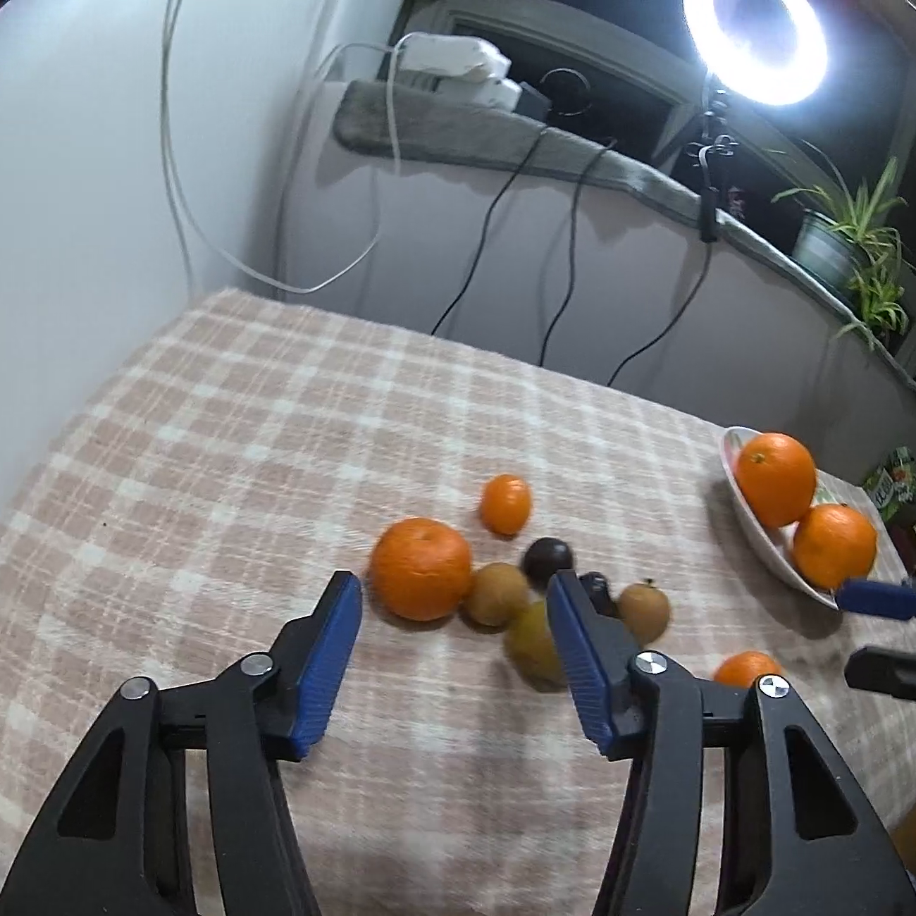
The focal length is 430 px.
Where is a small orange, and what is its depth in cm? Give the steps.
Pixel: (420, 567)
Opposite edges: (420, 518), (420, 621)
Apparent size = 621 - 518 = 103 px
Actual size ≈ 3.8 cm
Depth = focal length · actual size / apparent size = 430 · 3.8 / 103 = 15.9 cm
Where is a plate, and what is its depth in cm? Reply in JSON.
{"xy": [768, 542], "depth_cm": 20.6}
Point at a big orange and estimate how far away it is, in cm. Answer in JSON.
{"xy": [776, 472], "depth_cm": 22.6}
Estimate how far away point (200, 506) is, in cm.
16.4
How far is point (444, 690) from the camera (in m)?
0.14
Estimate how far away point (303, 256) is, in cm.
43.7
